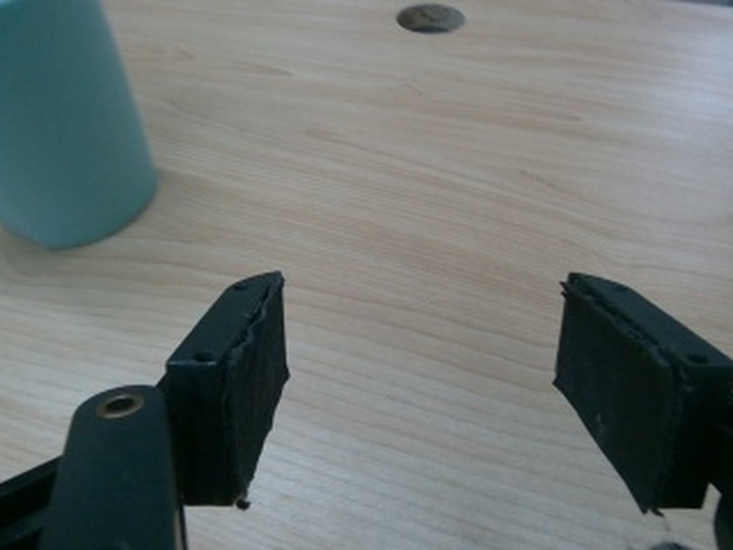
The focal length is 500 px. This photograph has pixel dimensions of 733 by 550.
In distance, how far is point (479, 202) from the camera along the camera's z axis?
235mm

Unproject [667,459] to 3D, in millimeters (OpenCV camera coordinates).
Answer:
(43, 26, 70)

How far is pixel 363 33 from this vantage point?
0.348 meters

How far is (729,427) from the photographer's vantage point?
6.7 centimetres

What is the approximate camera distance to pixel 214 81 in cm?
31.6

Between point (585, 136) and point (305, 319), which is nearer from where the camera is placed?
point (305, 319)

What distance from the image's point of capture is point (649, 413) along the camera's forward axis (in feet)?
0.239

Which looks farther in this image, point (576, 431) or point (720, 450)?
point (576, 431)

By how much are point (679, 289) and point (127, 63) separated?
1.153 ft

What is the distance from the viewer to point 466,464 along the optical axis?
15.7 cm

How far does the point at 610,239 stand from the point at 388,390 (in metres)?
0.122

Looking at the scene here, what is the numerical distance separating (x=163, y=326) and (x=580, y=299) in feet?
0.526

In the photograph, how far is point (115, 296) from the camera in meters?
0.208

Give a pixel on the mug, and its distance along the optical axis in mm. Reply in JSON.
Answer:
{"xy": [19, 113], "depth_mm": 173}

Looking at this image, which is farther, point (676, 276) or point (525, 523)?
point (676, 276)

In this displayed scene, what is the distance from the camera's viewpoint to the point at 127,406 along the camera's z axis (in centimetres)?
6.8

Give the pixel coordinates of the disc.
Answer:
(429, 19)

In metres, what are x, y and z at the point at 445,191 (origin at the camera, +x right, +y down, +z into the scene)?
(0.038, -0.040, 0.240)

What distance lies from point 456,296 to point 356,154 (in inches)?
4.06
